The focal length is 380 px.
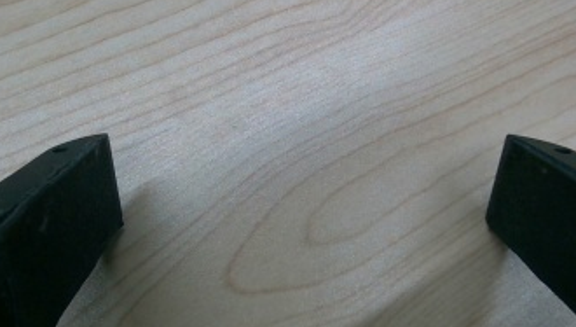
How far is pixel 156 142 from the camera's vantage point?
10.3 centimetres

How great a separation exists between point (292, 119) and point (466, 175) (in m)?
0.050

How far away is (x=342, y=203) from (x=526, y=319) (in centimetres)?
5.0

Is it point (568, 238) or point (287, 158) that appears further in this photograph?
point (287, 158)

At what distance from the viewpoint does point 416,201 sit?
3.94 inches

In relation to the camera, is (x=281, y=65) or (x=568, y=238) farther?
(x=281, y=65)

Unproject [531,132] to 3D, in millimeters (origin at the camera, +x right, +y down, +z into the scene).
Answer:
(69, -9, 109)

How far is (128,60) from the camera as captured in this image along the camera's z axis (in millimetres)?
112

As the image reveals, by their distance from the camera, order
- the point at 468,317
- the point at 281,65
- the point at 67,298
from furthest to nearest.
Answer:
the point at 281,65 > the point at 468,317 > the point at 67,298

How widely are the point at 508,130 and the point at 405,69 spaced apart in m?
0.034

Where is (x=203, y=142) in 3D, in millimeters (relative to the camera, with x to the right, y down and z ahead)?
(-23, -6, 104)

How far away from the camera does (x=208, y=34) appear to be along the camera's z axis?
4.60 inches

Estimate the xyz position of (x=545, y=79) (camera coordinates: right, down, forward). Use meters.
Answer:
(0.078, -0.025, 0.115)

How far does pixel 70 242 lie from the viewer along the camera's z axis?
0.220 feet

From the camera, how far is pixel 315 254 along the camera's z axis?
94 millimetres

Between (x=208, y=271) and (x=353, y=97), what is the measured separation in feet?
0.205

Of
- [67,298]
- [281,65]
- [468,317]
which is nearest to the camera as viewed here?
[67,298]

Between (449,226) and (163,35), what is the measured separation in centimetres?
9.9

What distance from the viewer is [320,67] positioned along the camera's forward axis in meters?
0.114

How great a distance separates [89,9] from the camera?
119mm

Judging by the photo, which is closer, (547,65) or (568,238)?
(568,238)

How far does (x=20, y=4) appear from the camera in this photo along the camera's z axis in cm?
11.9

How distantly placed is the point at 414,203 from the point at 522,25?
0.073 meters
